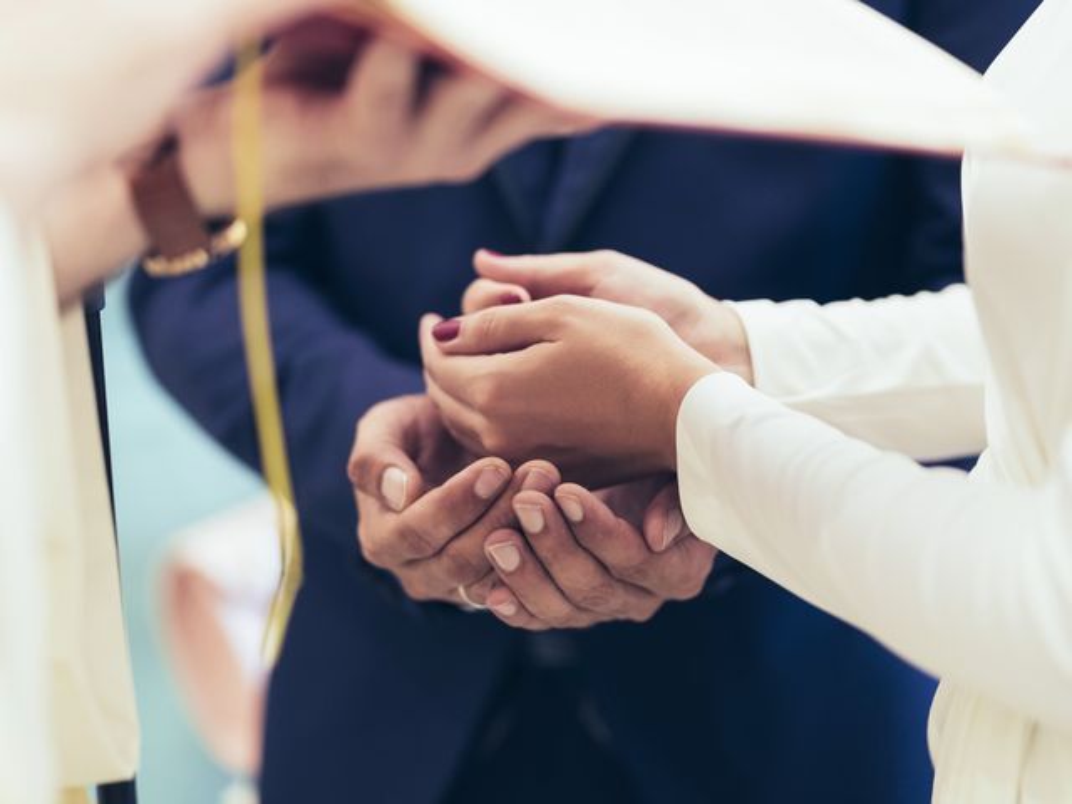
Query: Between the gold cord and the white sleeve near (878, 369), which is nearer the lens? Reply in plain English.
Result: The gold cord sits closer.
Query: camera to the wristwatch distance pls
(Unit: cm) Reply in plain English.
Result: Estimated at 87.9 cm.
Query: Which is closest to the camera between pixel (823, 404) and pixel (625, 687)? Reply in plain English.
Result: Going with pixel (823, 404).
